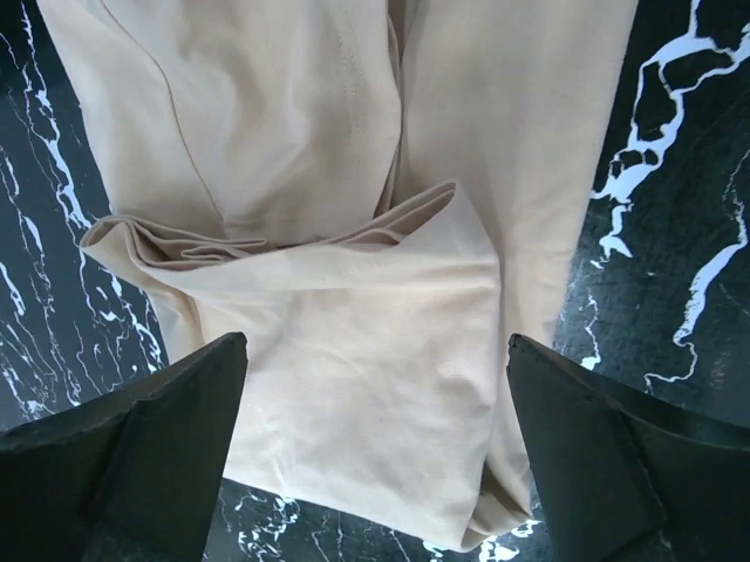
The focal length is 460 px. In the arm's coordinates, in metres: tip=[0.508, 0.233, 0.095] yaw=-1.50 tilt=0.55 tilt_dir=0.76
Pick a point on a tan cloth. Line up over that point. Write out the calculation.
Tan cloth: at (259, 131)
Going straight down, the gripper lands at: (420, 282)
Offset right in the picture ≈ -0.080 m
Offset up in the picture ≈ 0.056 m
Picture right, in the arm's axes = (cos(yaw), sin(yaw)) = (cos(-1.50), sin(-1.50)) = (0.071, -0.997)
Picture up, in the arm's axes = (-sin(yaw), cos(yaw)) = (0.997, 0.071)
Move = offset right × picture right + offset up × picture up = -0.080 × (0.071, -0.997) + 0.056 × (0.997, 0.071) = (0.050, 0.084) m
Target = tip + move = (0.508, 0.233) + (0.050, 0.084) = (0.558, 0.317) m
Distance to move = √(0.050² + 0.084²) = 0.098 m
Lined up already (within 0.02 m)? 0.098 ≥ 0.02, so no
